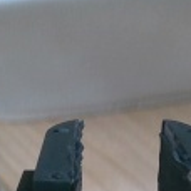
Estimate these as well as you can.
What depth would a depth sensor at the camera report for the surface at (84, 35)? [cm]
Answer: Maybe 16.6 cm.
What depth would a depth sensor at the camera report for the pencil case at pixel (156, 20)? [cm]
Answer: Maybe 16.6 cm.
What depth would a depth sensor at the camera report for the surface at (111, 7)? [cm]
Answer: Maybe 15.5 cm.
What depth would a depth sensor at the camera report for the surface at (108, 144)? [cm]
Answer: Maybe 20.8 cm.
